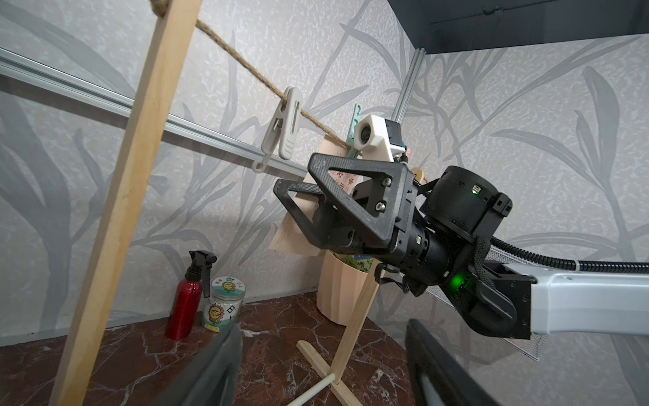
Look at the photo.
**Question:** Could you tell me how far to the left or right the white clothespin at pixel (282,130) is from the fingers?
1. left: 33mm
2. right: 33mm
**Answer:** 1

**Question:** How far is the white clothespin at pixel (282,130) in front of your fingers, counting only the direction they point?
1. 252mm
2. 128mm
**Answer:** 2

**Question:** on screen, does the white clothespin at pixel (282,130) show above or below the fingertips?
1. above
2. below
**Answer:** 1

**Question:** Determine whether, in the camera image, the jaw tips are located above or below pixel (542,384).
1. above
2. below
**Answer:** 1

